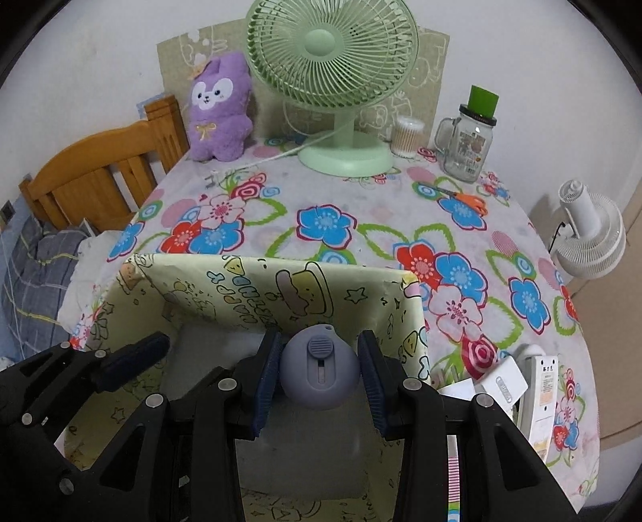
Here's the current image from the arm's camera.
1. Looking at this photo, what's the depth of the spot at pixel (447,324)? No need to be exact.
Around 9 inches.
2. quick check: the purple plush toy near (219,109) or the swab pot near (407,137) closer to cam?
The purple plush toy.
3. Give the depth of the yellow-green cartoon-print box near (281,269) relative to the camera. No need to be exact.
Around 5 inches.
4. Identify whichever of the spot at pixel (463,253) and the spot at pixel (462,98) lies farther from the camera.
The spot at pixel (462,98).
